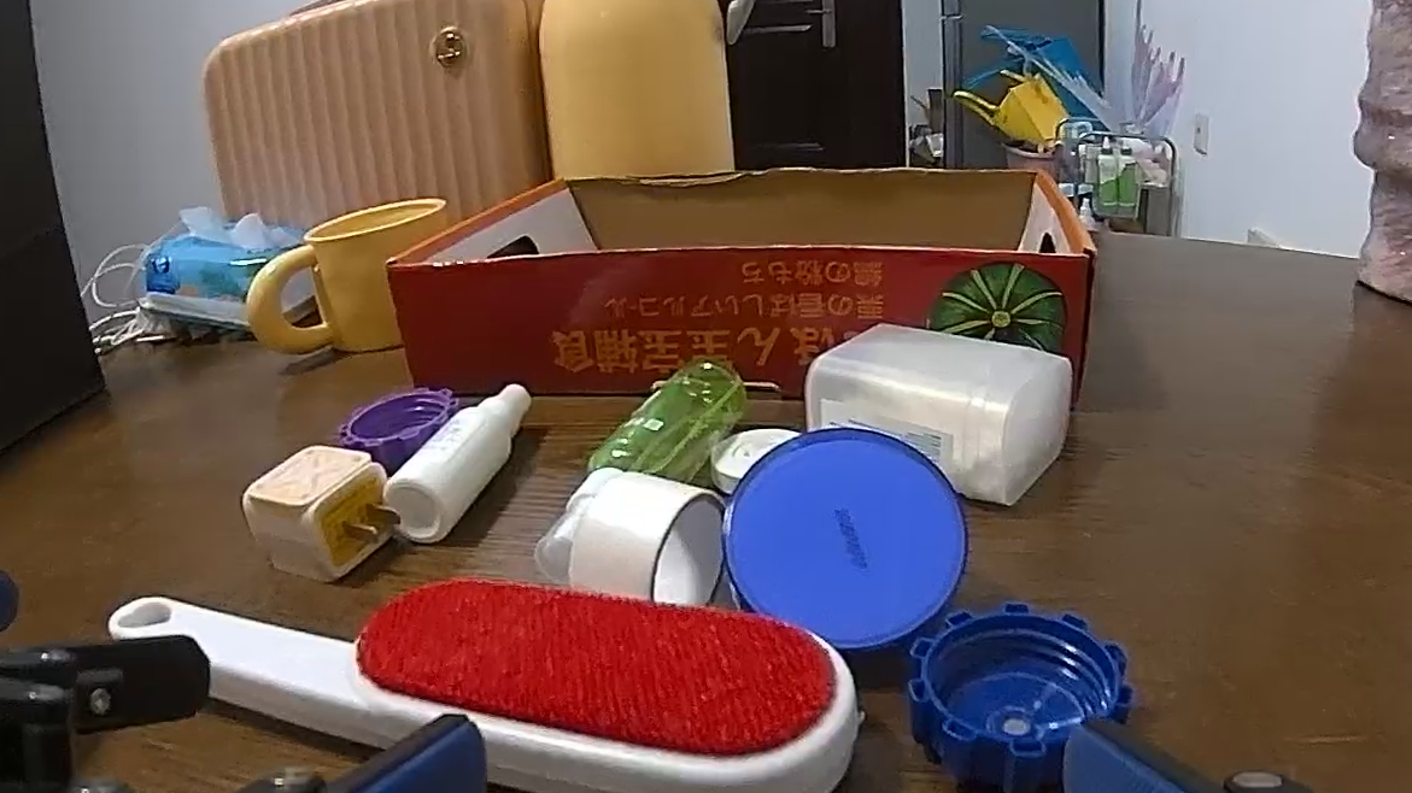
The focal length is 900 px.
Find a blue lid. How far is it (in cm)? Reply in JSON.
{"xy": [847, 542], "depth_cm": 23.9}
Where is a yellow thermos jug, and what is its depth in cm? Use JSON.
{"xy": [639, 36], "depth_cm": 55.7}
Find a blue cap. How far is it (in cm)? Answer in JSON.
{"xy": [1001, 688], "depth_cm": 21.4}
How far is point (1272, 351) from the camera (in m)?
0.44
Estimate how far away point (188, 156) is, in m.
2.79
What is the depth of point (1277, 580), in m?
0.26
